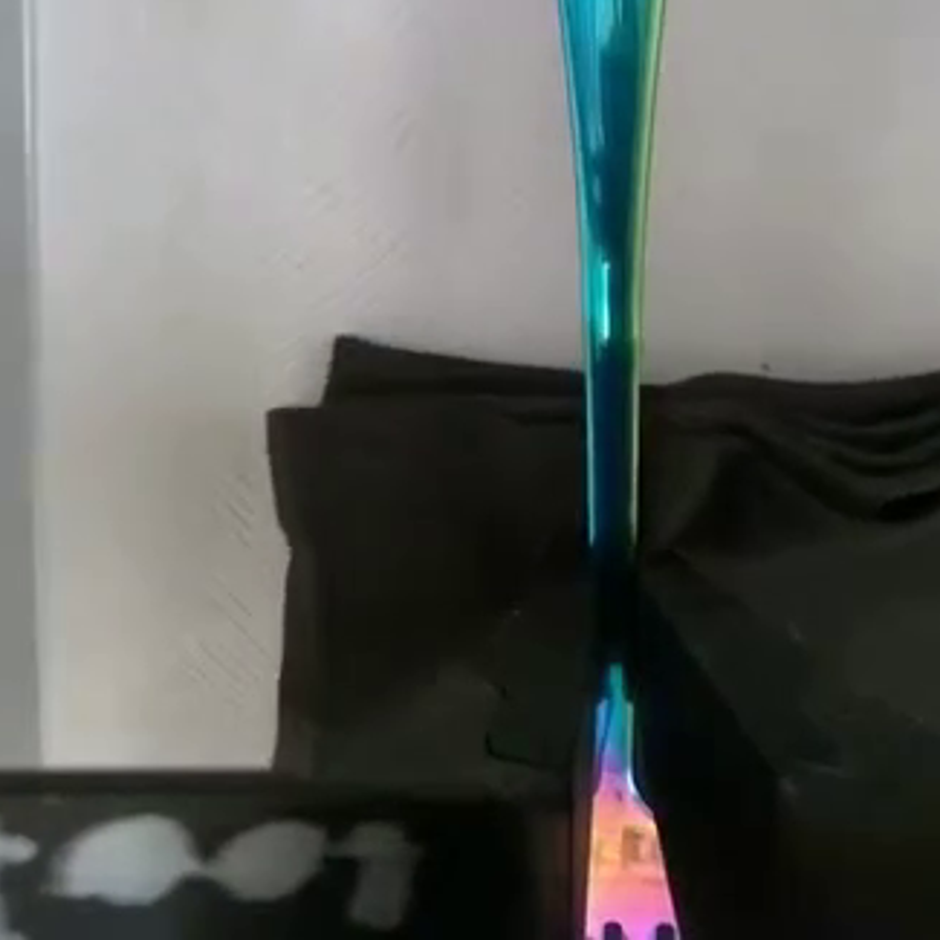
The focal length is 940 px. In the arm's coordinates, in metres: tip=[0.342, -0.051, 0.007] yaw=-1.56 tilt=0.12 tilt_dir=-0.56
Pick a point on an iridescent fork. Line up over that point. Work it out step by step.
Iridescent fork: at (605, 334)
Where the gripper would land: (603, 537)
Gap right in the image ≈ -0.001 m
Gap up in the image ≈ 0.028 m
Image right, in the arm's axes = (cos(yaw), sin(yaw)) = (cos(-1.56), sin(-1.56)) = (0.011, -1.000)
Image up, in the arm's axes = (-sin(yaw), cos(yaw)) = (1.000, 0.011)
Move = gap right * image right + gap up * image up = -0.001 * (0.011, -1.000) + 0.028 * (1.000, 0.011) = (0.028, 0.001) m
Target = tip + move = (0.342, -0.051) + (0.028, 0.001) = (0.370, -0.050) m
Distance to move = sqrt(0.028^2 + 0.001^2) = 0.028 m
Lined up to begin with (within 0.02 m)? 0.028 >= 0.02, so no
